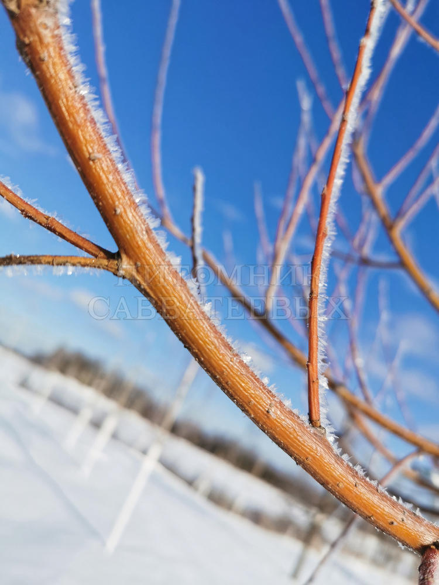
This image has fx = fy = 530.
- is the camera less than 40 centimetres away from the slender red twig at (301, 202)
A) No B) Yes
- A)
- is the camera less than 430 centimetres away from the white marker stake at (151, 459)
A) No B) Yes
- B)
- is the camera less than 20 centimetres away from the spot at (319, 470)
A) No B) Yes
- A)
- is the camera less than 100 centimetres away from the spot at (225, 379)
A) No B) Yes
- B)
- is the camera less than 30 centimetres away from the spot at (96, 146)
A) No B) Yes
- A)
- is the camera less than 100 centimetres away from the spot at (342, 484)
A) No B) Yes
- B)
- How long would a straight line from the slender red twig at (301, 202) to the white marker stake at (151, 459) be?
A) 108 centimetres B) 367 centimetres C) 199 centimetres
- C)
